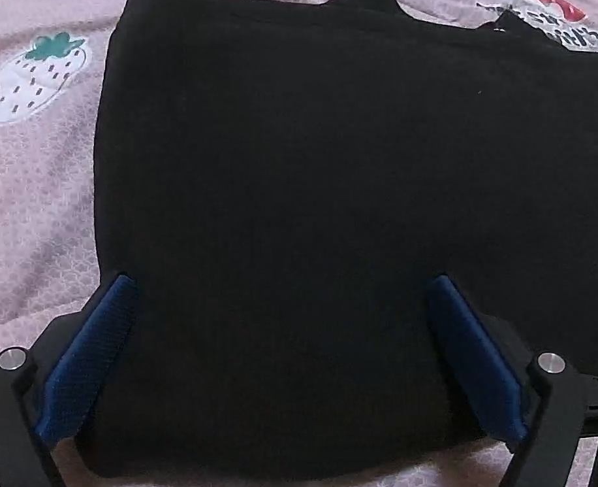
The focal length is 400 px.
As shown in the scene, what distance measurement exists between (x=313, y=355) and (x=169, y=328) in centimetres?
4.0

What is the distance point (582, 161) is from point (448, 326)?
0.124 m

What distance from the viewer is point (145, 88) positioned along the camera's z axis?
0.141 m

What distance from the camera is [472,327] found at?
9.3 cm

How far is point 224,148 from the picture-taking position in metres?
0.133

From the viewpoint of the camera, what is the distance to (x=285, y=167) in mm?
133

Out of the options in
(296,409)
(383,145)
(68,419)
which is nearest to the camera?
(68,419)

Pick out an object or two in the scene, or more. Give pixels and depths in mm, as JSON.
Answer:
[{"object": "black garment", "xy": [346, 162], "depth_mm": 137}]

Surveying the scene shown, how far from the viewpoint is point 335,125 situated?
0.473 ft

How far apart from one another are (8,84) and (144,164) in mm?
120

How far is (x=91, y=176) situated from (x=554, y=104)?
0.230 metres

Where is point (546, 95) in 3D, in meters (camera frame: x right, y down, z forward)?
(0.140, -0.076, 0.182)

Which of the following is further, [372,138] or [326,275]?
[372,138]

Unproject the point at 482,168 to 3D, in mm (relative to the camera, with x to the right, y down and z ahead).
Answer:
(72, -27, 144)

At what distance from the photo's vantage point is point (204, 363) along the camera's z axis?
102mm

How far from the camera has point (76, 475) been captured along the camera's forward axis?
0.088 metres

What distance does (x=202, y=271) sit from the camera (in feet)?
0.372

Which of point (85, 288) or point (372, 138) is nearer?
point (85, 288)
